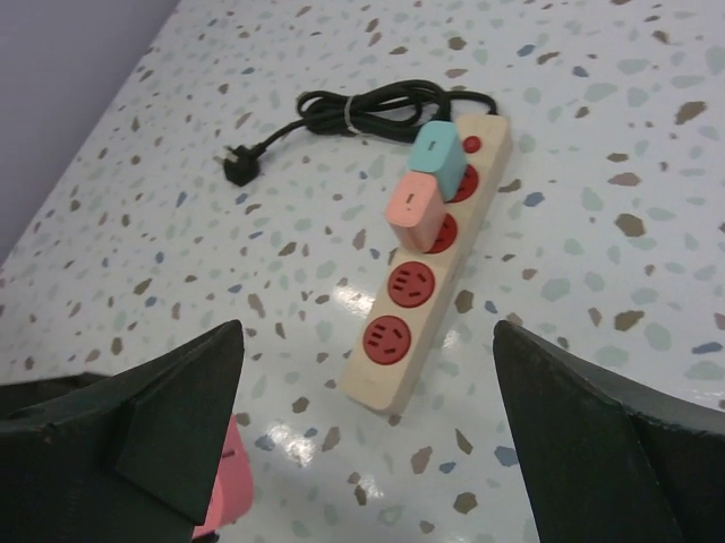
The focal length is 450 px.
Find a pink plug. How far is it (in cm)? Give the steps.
Pixel: (416, 208)
Edges: (403, 244), (431, 175)
Size in pixels = √((431 - 403)² + (244 - 175)²) = 74 px
Actual size ≈ 5.3 cm
Distance = focal length × actual size / size in pixels = 450 × 5.3 / 74 = 32.2 cm
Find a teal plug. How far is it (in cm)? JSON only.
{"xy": [436, 155], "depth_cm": 31.1}
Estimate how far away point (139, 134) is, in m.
0.59
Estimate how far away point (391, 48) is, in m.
0.47
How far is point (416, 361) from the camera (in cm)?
32.3
